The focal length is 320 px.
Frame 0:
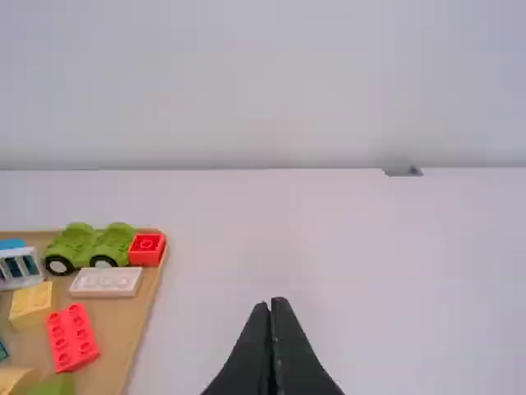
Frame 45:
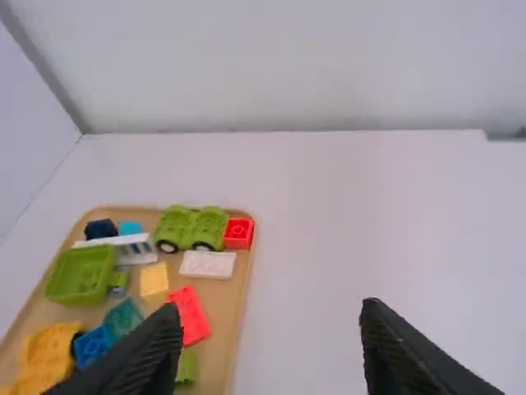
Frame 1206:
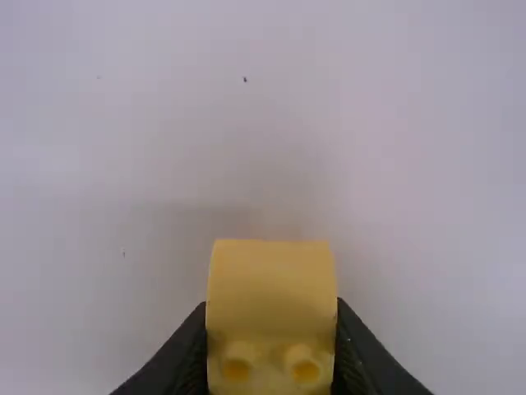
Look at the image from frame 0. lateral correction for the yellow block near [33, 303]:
left
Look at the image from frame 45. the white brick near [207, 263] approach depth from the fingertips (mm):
244
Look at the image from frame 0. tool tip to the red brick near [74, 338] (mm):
263
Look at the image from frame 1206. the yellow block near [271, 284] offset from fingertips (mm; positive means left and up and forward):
[+0, +18, -7]
